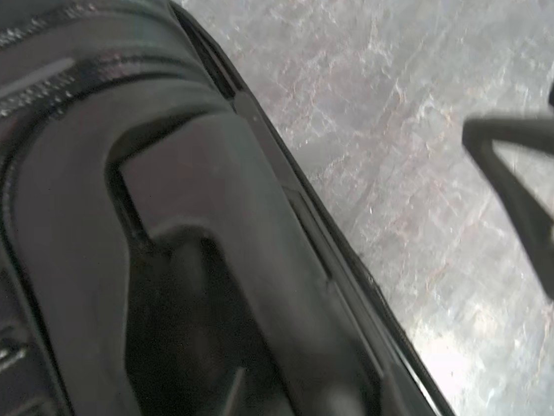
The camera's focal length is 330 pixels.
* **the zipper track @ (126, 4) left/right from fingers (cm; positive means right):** -6
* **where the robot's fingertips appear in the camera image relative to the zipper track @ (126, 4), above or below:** below
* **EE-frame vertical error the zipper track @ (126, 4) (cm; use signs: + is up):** 9
